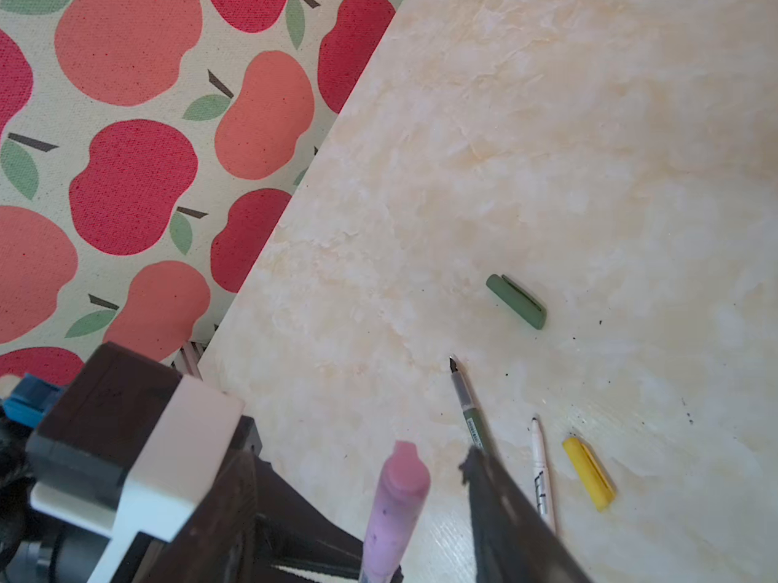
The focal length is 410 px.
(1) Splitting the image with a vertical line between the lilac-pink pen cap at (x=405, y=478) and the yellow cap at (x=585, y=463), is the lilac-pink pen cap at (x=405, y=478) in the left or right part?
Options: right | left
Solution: left
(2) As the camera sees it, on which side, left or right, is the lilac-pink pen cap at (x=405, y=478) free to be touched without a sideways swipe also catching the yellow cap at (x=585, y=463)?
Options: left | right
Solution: left
